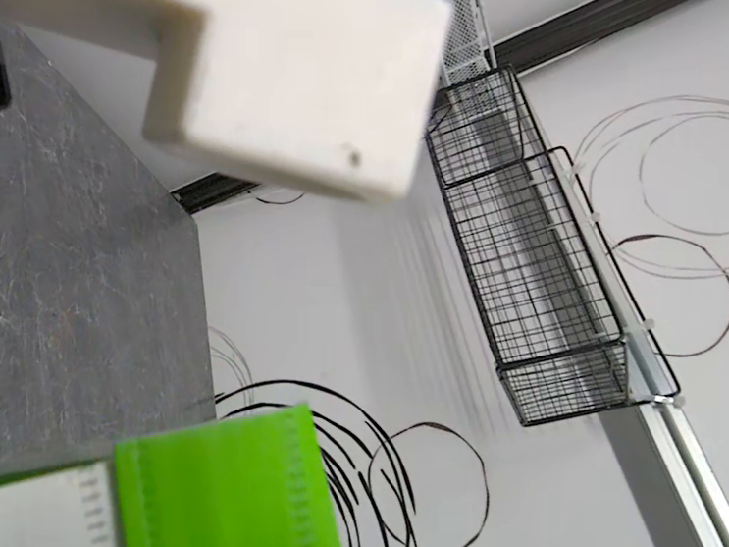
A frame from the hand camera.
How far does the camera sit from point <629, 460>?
Looks like 69 centimetres.
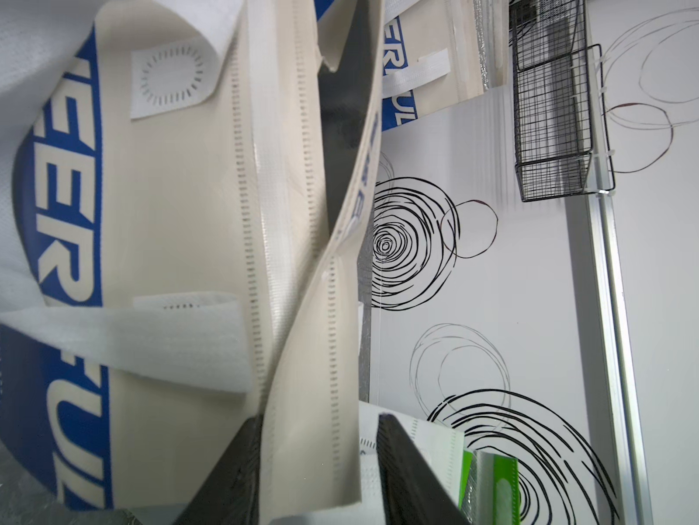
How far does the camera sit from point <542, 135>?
Looks like 60 centimetres.
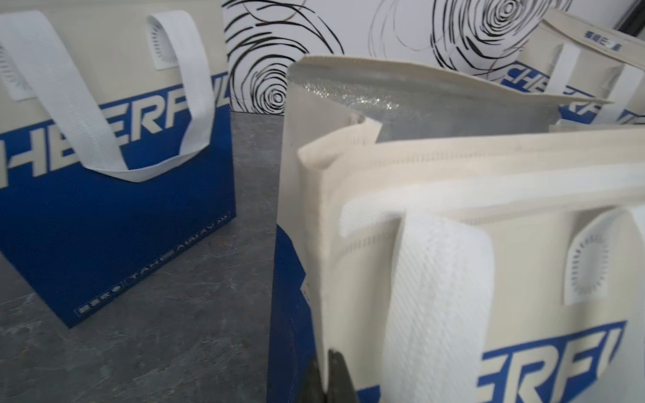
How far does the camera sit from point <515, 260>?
Looks like 11 centimetres.
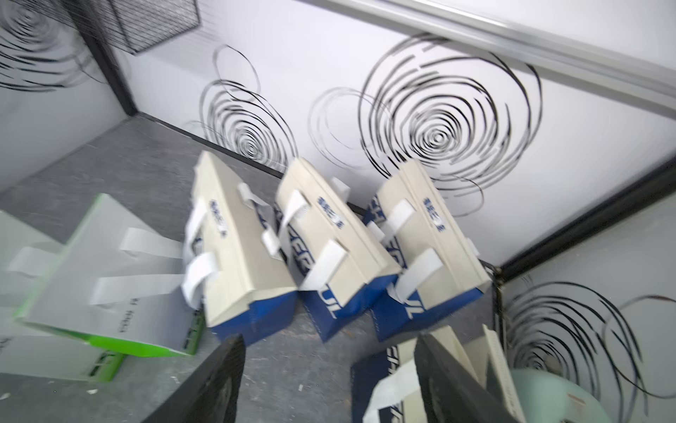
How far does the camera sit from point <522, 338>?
Looks like 51 centimetres.
